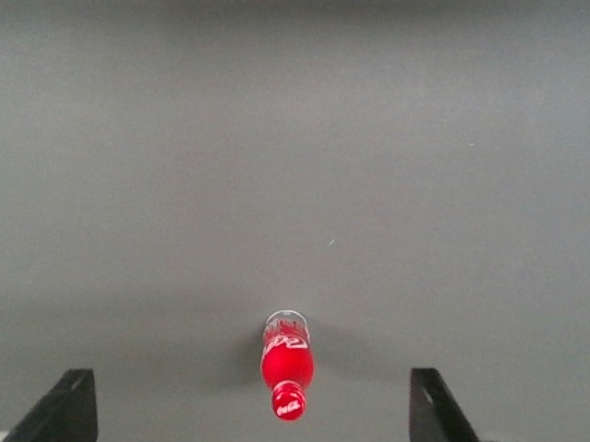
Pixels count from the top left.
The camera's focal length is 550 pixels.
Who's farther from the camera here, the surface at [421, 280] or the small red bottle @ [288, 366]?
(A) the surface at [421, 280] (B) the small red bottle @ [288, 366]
(A) the surface at [421, 280]
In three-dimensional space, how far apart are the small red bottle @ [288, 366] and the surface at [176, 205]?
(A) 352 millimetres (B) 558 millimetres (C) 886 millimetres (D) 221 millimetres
(D) 221 millimetres
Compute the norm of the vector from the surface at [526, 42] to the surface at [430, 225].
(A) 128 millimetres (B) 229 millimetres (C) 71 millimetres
(B) 229 millimetres
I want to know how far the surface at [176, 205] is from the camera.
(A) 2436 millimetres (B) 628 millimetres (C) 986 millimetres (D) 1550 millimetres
(B) 628 millimetres
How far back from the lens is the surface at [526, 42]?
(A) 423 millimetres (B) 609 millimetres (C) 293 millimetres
(B) 609 millimetres
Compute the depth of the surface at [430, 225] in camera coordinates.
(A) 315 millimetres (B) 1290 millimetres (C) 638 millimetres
(C) 638 millimetres
